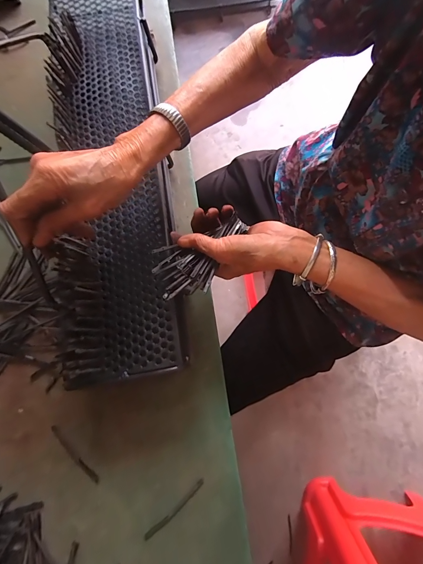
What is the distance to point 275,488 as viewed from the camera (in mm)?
936

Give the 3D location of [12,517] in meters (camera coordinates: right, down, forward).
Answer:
(-0.250, 0.297, 0.430)

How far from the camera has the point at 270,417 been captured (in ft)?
3.243

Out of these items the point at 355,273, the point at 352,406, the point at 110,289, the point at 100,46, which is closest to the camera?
the point at 355,273

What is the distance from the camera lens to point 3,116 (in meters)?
0.309

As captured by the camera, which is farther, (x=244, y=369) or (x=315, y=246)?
(x=244, y=369)

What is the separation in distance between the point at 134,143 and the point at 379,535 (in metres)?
1.224

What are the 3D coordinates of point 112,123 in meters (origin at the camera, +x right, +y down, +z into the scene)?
(-0.141, -0.236, 0.395)

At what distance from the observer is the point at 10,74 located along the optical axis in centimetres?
52.9

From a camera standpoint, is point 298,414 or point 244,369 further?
point 298,414

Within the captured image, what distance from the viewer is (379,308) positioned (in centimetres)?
28.2

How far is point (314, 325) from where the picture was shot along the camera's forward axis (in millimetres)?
502

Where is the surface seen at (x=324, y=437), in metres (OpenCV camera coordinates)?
(0.381, 0.496, 0.941)

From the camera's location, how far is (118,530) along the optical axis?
41.5 centimetres

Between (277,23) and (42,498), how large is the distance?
0.645m

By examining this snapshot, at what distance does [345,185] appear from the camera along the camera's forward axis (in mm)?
294

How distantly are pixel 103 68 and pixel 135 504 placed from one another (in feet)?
2.033

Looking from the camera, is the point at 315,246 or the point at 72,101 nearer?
the point at 315,246

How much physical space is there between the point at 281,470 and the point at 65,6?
4.136 feet

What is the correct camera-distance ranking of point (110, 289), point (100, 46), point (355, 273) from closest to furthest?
1. point (355, 273)
2. point (110, 289)
3. point (100, 46)

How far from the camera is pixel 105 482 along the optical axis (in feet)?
1.385

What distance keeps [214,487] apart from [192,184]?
438 mm

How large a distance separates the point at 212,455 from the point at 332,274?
0.292 m
